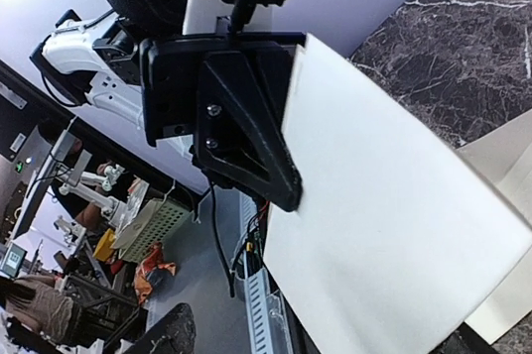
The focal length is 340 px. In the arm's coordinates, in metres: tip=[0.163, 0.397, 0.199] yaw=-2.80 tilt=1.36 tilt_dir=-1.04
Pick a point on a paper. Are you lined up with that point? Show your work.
Paper: pixel (400, 239)
Going straight down, the gripper lands at: (357, 337)
Error right in the picture ~ 0.035 m
Error up in the picture ~ 0.013 m
Picture right, in the arm's axes = (cos(yaw), sin(yaw)) = (cos(-2.80), sin(-2.80)) = (-0.942, -0.335)
Picture up, in the arm's axes = (-sin(yaw), cos(yaw)) = (0.335, -0.942)
Move = error right * picture right + error up * picture up = 0.035 * (-0.942, -0.335) + 0.013 * (0.335, -0.942) = (-0.029, -0.024) m
Goal = tip + move = (0.163, 0.397) + (-0.029, -0.024) = (0.134, 0.373) m
Length of the move = sqrt((-0.029)**2 + (-0.024)**2) = 0.038 m
Lined up (within 0.02 m)? 0.038 >= 0.02, so no
